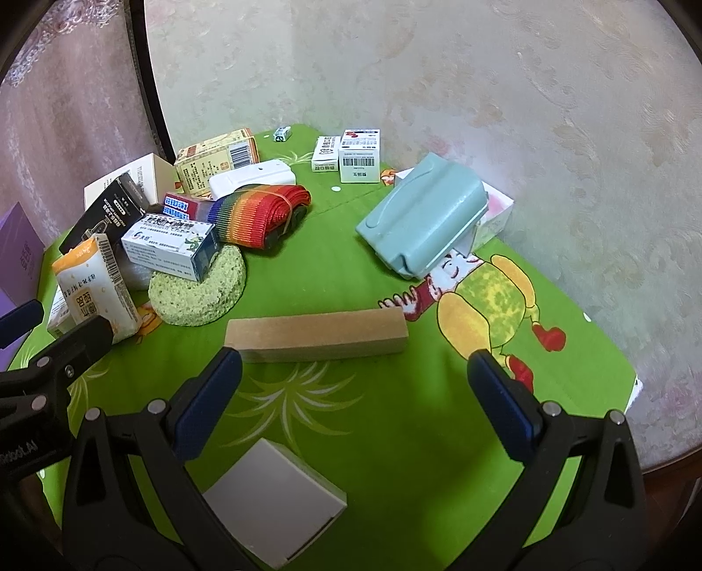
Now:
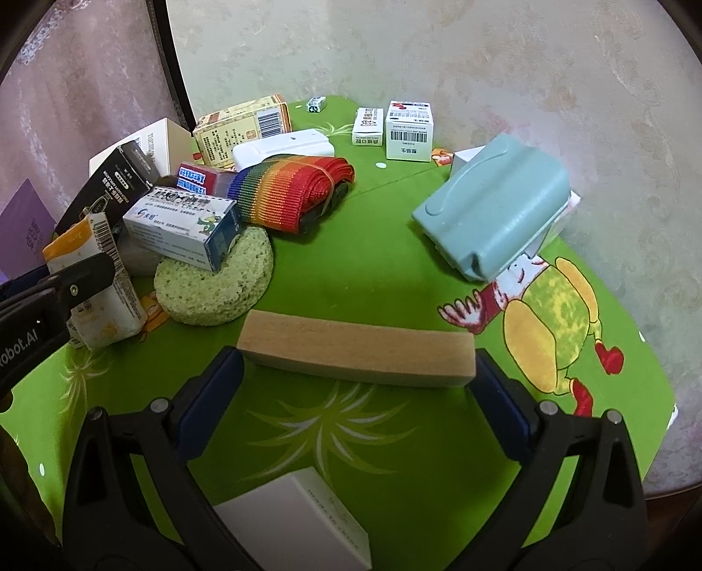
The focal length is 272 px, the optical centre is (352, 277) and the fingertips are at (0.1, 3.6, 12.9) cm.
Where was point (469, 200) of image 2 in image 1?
[400, 213]
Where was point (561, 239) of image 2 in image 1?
[499, 239]
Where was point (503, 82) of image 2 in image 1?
[440, 106]
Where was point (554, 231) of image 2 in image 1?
[485, 232]
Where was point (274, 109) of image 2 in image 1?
[244, 143]
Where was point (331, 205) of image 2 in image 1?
[291, 225]
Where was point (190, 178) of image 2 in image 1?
[174, 206]
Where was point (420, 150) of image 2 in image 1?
[369, 173]
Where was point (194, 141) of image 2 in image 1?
[175, 172]
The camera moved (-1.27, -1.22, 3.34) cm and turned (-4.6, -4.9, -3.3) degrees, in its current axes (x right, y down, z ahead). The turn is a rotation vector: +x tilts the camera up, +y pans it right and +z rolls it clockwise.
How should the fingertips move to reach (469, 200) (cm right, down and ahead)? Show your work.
In image 1: (400, 213)
Lens distortion: too large to triangulate
Estimated depth ≈ 12.4 cm
Right of the camera ≈ 5.9 cm
Down from the camera ≈ -3.9 cm
From the fingertips = (right, down, depth) - fingertips = (5.9, -3.9, 12.4) - (0.1, 3.6, 12.9) = (5.8, -7.5, -0.5) cm
Would the fingertips close on that exact spot? no
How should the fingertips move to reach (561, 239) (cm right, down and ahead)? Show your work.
In image 1: (499, 239)
Lens distortion: too large to triangulate
Estimated depth ≈ 15.1 cm
Right of the camera ≈ 15.1 cm
Down from the camera ≈ -2.8 cm
From the fingertips = (right, down, depth) - fingertips = (15.1, -2.8, 15.1) - (0.1, 3.6, 12.9) = (15.0, -6.4, 2.2) cm
Would the fingertips close on that exact spot? no
